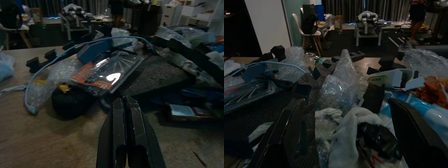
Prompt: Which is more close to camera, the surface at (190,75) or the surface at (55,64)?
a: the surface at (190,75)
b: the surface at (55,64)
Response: a

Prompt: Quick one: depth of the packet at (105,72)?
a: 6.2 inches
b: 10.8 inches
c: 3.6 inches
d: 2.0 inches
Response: b

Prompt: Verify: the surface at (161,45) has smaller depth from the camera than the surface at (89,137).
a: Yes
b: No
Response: b

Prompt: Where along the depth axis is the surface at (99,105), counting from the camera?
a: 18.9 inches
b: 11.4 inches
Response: b

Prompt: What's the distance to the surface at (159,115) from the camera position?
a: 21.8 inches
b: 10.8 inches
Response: b

